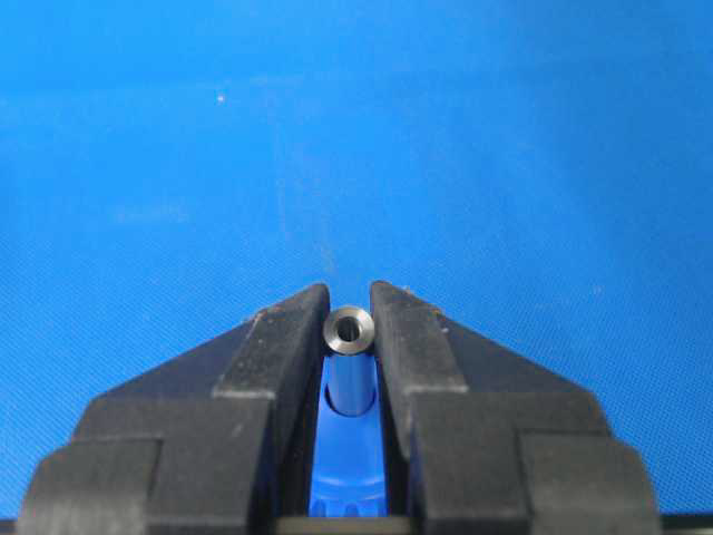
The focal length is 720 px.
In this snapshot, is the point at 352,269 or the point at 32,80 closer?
the point at 352,269

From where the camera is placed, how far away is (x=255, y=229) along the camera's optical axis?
0.876 feet

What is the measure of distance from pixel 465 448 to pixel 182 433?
3.1 cm

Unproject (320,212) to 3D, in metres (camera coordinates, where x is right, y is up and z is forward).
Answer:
(-0.012, 0.025, 0.273)

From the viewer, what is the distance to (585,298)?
0.26 metres

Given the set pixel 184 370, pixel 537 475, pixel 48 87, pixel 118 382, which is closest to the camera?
pixel 537 475

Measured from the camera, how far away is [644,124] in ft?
1.01

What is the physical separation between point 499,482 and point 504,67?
0.916 ft

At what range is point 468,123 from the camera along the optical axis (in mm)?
302

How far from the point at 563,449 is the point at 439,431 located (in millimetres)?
13

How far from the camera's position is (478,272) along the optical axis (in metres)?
0.26

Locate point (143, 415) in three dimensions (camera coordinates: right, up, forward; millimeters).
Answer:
(-24, -15, 82)

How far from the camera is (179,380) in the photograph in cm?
9.2

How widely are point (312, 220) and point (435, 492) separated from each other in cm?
20.5

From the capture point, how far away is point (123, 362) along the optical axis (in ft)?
0.77

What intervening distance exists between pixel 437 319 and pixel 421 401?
37 mm

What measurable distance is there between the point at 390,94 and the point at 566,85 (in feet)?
0.26

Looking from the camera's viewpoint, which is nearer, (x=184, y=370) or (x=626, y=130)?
(x=184, y=370)

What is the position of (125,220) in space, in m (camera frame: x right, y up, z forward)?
(-0.083, 0.021, 0.266)

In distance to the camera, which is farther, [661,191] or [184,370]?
[661,191]

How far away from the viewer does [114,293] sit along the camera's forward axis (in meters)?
0.25

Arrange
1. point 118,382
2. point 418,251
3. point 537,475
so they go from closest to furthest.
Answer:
point 537,475, point 118,382, point 418,251

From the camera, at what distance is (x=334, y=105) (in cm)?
30.4
